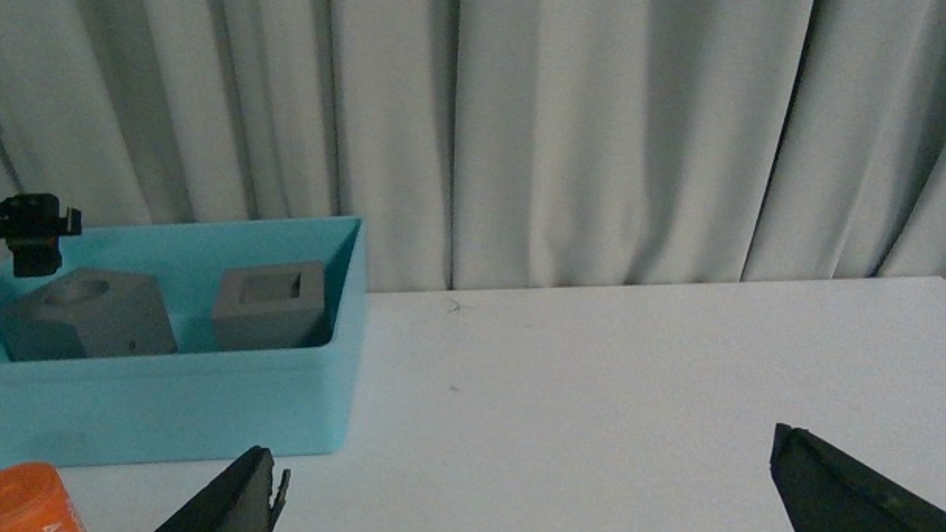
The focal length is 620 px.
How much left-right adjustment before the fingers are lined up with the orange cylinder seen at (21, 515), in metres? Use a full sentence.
The arm's lateral step to align the jaws with the orange cylinder seen at (21, 515) is 0.24m left.
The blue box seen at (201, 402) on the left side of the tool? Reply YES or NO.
YES
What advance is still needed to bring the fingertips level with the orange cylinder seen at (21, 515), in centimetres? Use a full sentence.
The along-axis distance from the fingertips to the orange cylinder seen at (21, 515) works out to 15cm.
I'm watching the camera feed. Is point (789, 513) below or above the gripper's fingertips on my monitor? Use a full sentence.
In the shot, point (789, 513) is below the gripper's fingertips.
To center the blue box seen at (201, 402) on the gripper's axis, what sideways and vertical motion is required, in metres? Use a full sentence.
To line the gripper up with the blue box seen at (201, 402) in its own frame, it should move 0.18m left and 0.20m down.
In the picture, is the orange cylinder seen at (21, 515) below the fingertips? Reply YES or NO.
YES.
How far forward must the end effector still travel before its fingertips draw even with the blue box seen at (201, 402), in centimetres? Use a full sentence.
Along the tool axis, the blue box seen at (201, 402) sits beyond the tool tip by 27cm.
